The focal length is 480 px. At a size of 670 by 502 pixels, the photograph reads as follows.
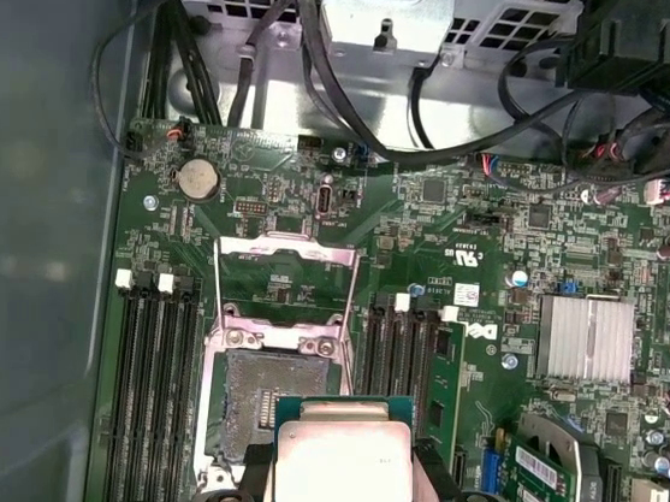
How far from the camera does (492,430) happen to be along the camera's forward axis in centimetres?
24.9

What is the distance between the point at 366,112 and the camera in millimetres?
272

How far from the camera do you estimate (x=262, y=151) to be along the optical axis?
0.251 meters

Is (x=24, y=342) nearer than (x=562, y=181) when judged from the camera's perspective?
Yes

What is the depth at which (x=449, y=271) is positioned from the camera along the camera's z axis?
0.833 feet

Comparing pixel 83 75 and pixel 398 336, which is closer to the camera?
pixel 83 75

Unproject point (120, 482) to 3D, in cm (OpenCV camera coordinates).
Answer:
(-10.8, 11.6, 23.0)

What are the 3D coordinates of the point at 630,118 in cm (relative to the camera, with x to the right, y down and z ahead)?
(15.7, -7.0, 26.1)

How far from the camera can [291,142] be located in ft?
0.829

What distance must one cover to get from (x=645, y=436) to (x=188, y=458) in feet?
0.789

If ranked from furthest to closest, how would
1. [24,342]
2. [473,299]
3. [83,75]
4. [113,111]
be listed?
1. [473,299]
2. [113,111]
3. [83,75]
4. [24,342]

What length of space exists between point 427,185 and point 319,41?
0.331ft

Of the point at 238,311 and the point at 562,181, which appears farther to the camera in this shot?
the point at 562,181

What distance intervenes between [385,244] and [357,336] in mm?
50

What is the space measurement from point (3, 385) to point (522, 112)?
25.8cm

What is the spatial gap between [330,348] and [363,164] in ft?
0.319

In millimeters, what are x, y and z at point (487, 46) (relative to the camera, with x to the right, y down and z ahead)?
(84, -112, 269)

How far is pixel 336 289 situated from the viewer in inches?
9.77

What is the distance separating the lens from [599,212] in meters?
0.263

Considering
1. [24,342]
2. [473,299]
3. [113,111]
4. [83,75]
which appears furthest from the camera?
[473,299]

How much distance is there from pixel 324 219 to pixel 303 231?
12 millimetres

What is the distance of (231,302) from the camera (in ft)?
0.797

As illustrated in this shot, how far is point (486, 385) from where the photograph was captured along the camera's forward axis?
0.251 m
